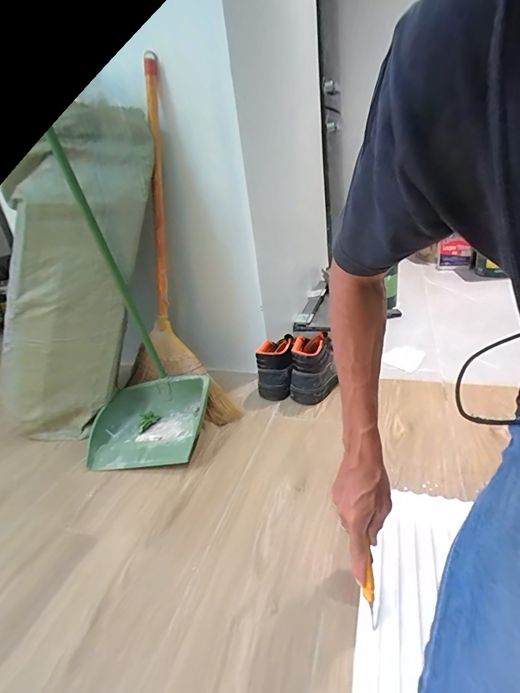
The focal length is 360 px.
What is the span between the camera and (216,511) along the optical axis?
0.677m

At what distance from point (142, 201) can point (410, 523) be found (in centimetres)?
90.8

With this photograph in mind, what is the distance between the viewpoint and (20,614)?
1.798ft

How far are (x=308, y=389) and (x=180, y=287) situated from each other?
1.774ft

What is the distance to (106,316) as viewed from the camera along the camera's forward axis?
85.1 cm

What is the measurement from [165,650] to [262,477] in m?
0.326

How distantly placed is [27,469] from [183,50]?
1.029 m

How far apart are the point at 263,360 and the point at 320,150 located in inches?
52.93

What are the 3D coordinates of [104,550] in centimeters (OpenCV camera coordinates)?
(-27.3, 35.9, 63.1)

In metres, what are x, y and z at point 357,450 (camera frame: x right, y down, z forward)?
(0.133, 0.142, 0.487)

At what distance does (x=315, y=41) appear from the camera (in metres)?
1.587

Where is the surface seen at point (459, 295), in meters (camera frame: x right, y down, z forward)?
(0.821, -0.211, 1.476)

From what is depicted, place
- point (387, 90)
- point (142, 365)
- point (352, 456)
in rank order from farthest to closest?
point (142, 365), point (352, 456), point (387, 90)

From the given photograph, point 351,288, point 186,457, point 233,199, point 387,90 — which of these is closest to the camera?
point 387,90

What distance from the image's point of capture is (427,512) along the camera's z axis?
60.6cm

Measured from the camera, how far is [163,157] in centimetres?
89.8

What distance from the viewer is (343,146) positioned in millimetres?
2141

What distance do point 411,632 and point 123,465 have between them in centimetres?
62.1

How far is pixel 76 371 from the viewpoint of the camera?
35.34 inches

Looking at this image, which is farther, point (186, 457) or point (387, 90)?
point (186, 457)

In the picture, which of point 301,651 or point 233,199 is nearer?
point 301,651

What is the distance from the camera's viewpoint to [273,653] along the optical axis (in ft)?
1.539
